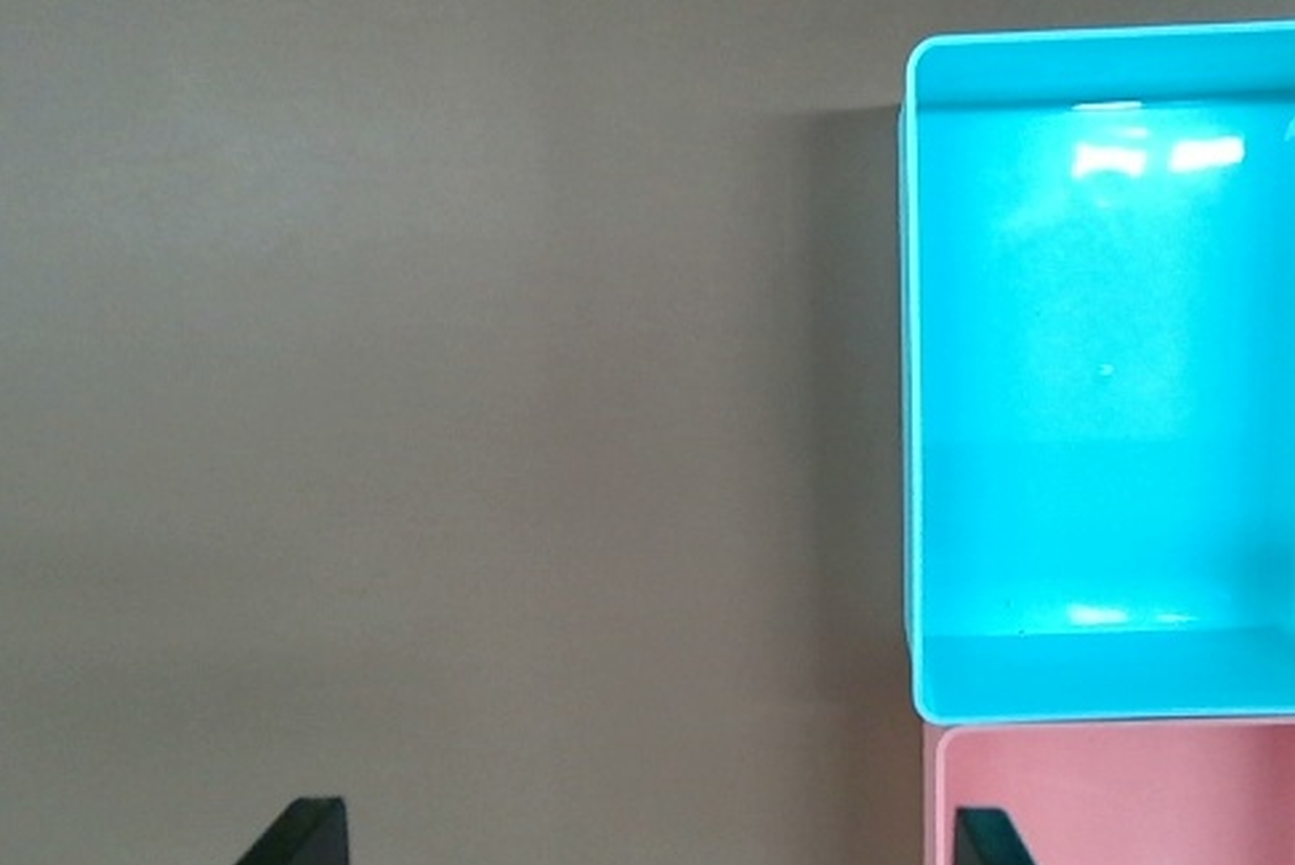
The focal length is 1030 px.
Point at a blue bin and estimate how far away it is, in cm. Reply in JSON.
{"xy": [1174, 230], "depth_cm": 55.3}
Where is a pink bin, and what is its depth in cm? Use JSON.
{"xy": [1261, 847], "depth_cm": 59.9}
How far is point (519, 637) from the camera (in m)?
0.600
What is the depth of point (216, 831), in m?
0.624
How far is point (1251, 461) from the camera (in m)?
0.568
